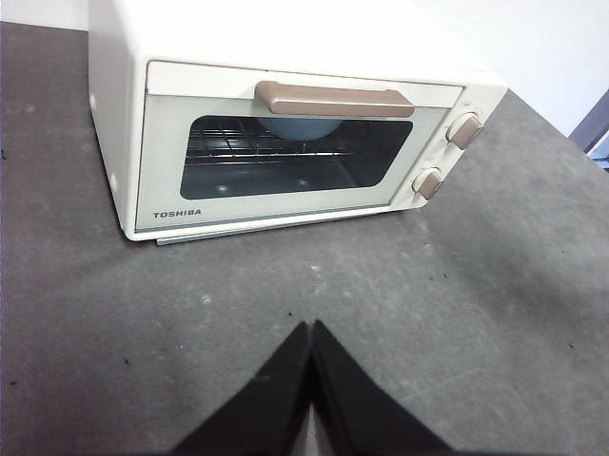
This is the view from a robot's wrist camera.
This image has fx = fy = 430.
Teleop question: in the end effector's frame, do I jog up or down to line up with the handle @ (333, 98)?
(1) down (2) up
2
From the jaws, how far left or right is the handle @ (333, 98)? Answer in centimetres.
1.6 cm to the right
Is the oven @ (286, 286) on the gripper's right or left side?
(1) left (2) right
1
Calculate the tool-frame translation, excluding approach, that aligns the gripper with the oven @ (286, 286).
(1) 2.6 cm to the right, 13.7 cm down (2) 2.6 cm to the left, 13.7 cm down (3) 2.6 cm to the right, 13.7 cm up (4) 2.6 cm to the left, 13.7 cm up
2
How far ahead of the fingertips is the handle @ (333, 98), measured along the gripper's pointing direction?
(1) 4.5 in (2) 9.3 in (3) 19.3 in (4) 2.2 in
2
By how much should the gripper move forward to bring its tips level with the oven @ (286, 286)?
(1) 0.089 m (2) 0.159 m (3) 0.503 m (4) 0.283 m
4
